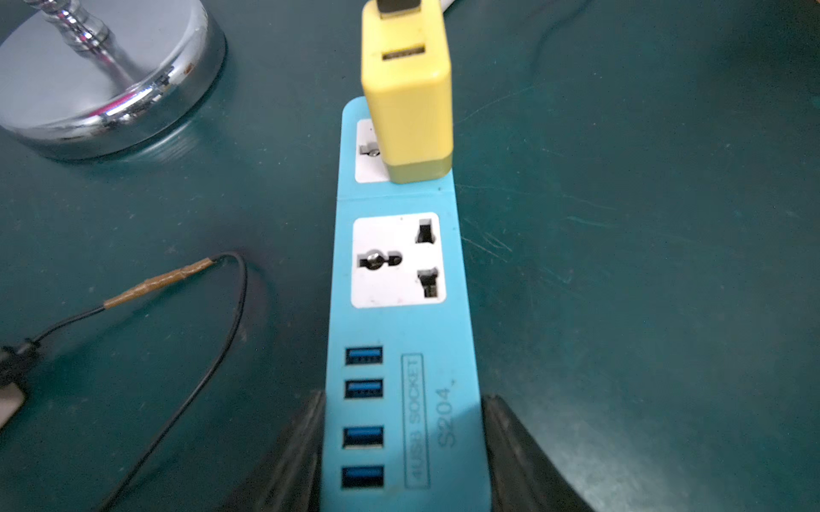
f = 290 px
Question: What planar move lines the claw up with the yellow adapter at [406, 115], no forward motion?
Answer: It needs 0mm to the left and 83mm up.

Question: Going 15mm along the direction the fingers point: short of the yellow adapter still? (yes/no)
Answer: yes

